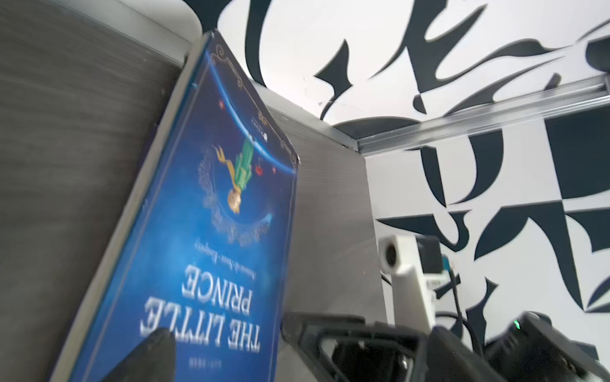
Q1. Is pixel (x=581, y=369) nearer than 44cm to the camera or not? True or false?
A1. true

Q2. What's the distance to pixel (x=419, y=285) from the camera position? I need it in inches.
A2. 9.6in

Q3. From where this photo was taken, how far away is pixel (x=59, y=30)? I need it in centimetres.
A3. 12.9cm

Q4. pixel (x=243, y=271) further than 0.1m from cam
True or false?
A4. true

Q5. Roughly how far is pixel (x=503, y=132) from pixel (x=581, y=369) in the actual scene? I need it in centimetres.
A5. 43.5cm

